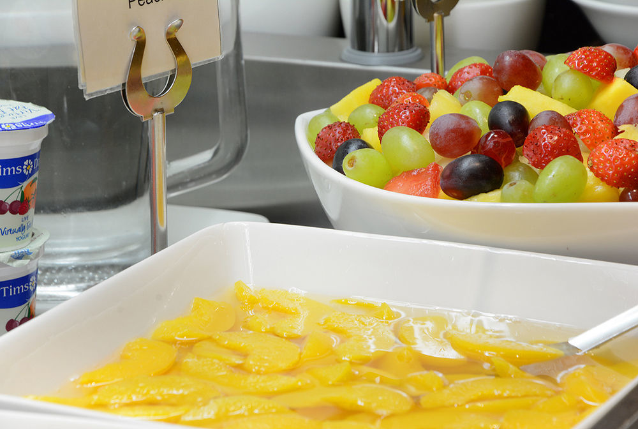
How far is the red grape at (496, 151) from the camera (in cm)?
74.5
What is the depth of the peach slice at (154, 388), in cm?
64.7
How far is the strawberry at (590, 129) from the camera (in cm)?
75.1
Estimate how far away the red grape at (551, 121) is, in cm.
75.4
